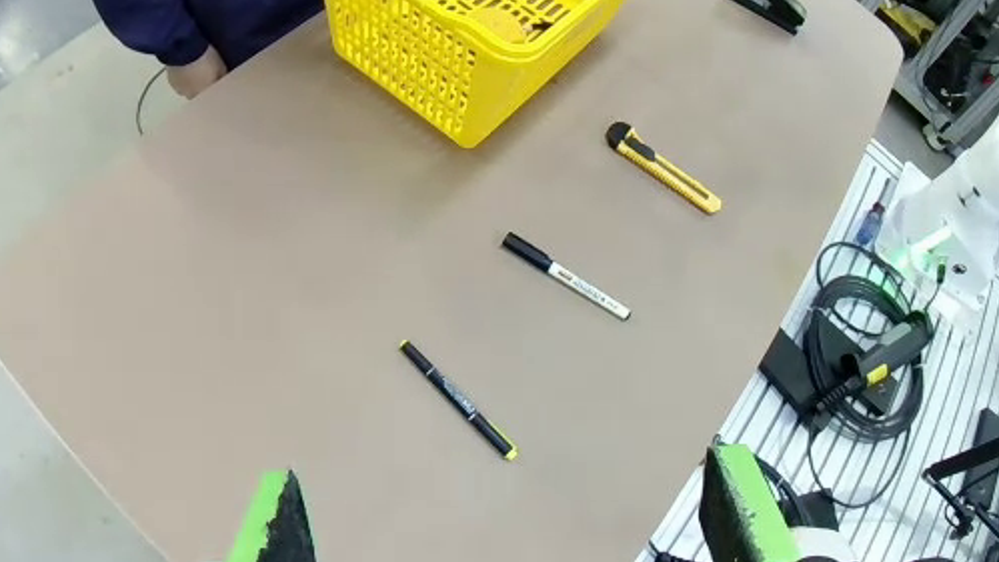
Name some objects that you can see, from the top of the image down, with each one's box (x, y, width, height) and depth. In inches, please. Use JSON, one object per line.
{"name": "yellow utility knife", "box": [607, 122, 116, 92], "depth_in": 29.6}
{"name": "black and yellow marker", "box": [400, 340, 119, 122], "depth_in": 23.6}

